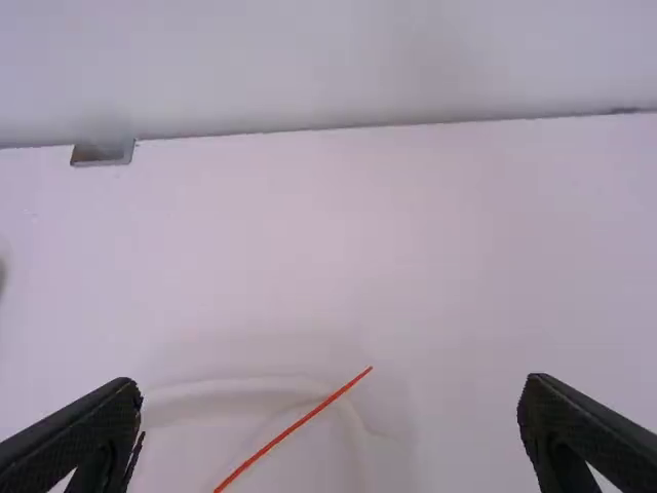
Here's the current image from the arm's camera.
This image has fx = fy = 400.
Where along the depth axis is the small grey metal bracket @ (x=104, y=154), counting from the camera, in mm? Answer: around 426 millimeters
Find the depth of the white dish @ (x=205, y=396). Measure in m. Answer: around 0.283 meters
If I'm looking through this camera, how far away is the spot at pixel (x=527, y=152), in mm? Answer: around 416 millimeters
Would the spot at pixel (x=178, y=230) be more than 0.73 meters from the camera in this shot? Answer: nope
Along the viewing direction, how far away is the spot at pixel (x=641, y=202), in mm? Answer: around 387 millimeters
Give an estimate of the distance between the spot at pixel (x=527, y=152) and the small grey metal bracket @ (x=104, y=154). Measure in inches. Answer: around 17.5 inches
